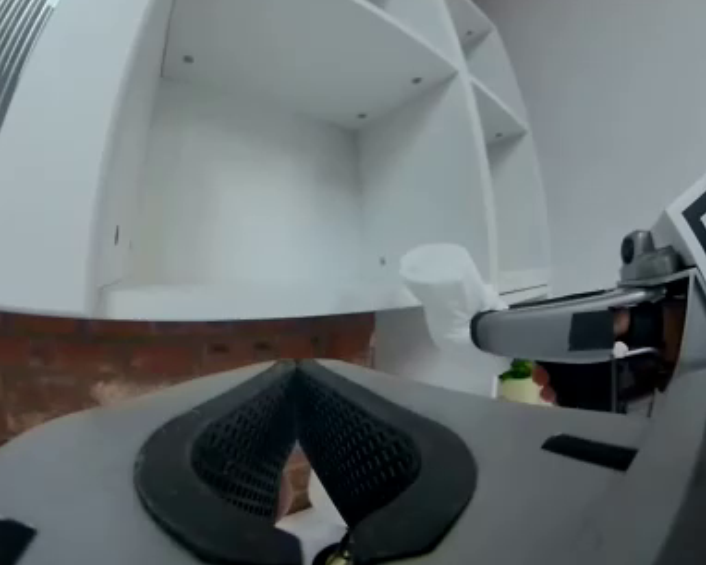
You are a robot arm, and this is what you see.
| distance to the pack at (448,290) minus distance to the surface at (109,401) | -6.1 inches |
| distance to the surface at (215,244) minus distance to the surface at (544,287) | -6.3 inches |
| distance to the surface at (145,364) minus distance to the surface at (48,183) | 11.1 inches |
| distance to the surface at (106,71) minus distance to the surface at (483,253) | -11.0 inches |
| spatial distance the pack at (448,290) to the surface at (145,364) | 16.7 inches |
